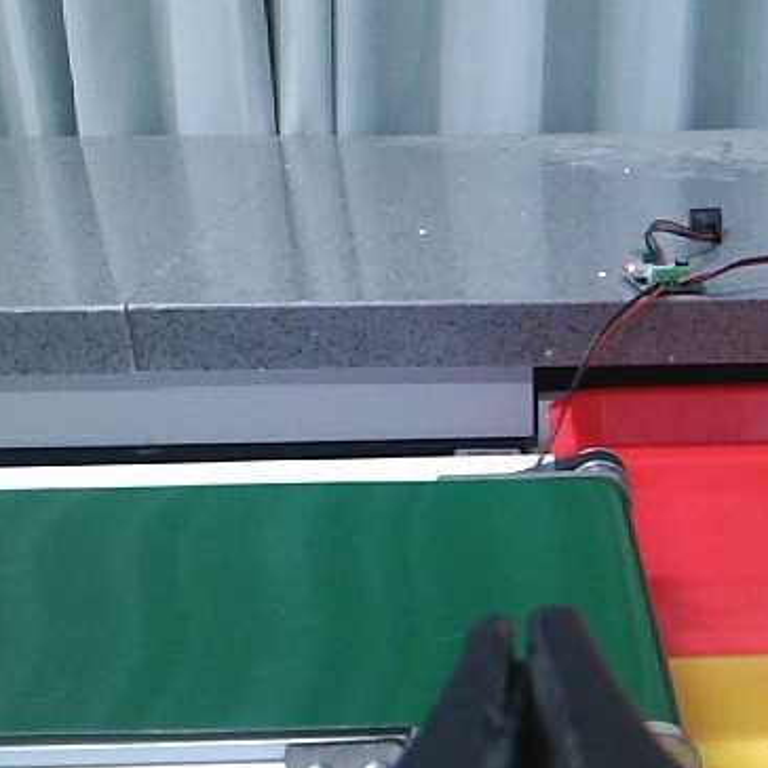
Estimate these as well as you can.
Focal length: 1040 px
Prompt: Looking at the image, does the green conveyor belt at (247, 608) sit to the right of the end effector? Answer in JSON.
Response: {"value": false}

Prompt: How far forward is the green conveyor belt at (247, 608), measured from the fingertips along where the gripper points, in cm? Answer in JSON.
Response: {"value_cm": 20}

